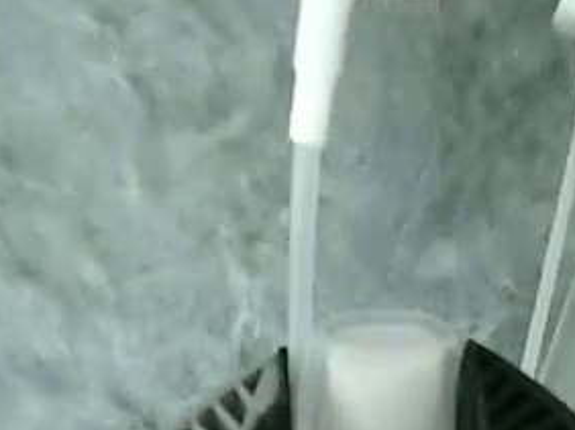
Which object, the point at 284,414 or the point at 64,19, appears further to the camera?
the point at 64,19

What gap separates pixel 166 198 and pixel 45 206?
0.028m

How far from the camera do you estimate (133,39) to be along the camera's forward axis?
21.6 centimetres

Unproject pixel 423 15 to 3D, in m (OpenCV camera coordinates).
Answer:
(0.030, -0.044, 0.204)

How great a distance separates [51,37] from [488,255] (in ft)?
0.361

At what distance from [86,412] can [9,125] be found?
2.67 inches

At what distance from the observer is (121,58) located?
21.6cm

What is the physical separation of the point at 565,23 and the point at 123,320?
0.388 ft

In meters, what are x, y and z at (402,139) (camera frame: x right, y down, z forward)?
(0.026, -0.017, 0.205)

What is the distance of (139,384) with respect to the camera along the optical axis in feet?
0.706

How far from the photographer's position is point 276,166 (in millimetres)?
210

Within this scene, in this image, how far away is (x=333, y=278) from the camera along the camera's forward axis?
0.680ft

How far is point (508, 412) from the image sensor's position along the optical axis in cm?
11.7

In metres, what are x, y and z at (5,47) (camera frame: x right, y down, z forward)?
(-0.063, -0.037, 0.221)

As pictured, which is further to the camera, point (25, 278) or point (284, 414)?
point (25, 278)

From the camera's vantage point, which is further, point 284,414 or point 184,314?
point 184,314

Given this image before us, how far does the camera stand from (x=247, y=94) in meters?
0.211

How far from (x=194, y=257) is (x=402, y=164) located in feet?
0.170

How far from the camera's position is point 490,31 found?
202mm

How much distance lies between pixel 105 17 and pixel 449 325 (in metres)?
0.104

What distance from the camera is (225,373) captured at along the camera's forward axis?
0.695 ft
